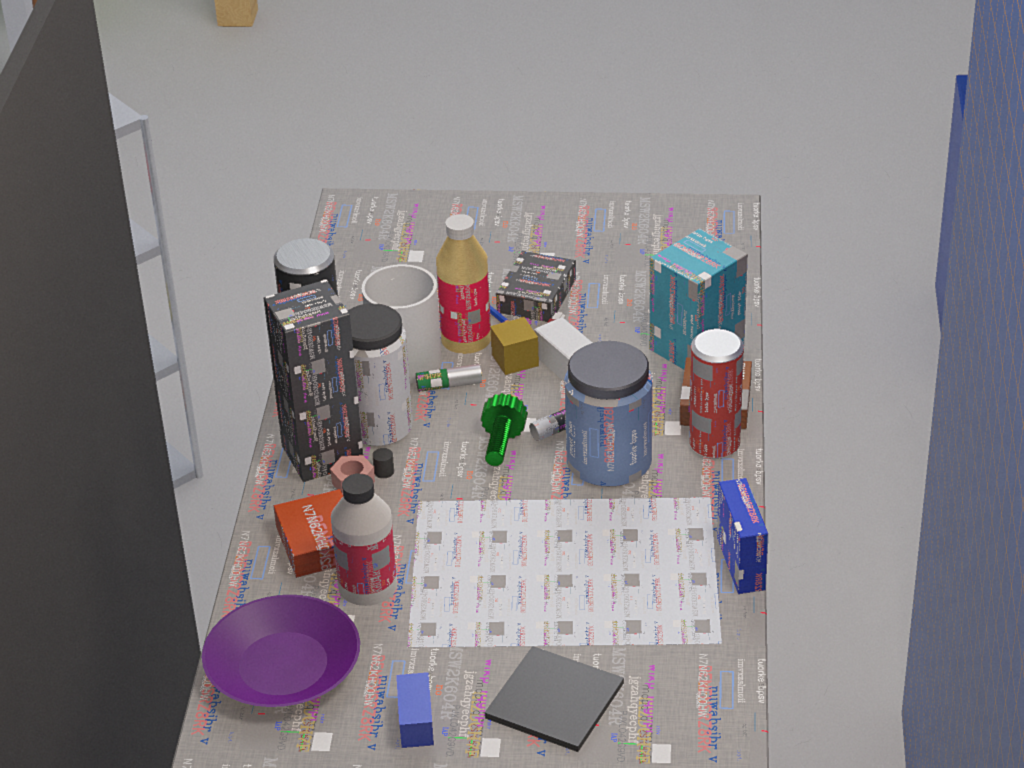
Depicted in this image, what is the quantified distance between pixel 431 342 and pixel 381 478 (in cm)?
18.6

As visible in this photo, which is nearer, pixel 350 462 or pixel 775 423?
pixel 350 462

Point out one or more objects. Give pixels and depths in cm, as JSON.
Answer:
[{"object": "cube", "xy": [514, 346], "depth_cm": 245.8}, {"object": "battery", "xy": [448, 377], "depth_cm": 245.0}]

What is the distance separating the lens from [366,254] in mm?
2669

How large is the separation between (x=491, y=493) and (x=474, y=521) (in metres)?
0.05

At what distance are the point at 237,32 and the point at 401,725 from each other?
123.08 inches

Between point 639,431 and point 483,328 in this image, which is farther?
point 483,328

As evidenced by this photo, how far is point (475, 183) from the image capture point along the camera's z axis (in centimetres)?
442.4

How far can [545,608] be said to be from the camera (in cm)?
218.7

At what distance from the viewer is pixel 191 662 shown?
10.692ft

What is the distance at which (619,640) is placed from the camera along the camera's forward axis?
7.051 ft

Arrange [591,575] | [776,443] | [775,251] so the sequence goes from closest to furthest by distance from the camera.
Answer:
1. [591,575]
2. [776,443]
3. [775,251]

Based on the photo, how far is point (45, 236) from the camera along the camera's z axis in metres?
2.49

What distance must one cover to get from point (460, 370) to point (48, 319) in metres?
0.46

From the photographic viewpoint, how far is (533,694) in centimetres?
208.6

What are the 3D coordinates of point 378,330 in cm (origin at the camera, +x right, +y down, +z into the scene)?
(-13.6, -5.4, 231.1)

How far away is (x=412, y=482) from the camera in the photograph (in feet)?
7.68

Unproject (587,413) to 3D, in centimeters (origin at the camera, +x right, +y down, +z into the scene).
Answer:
(7.5, 2.9, 226.6)
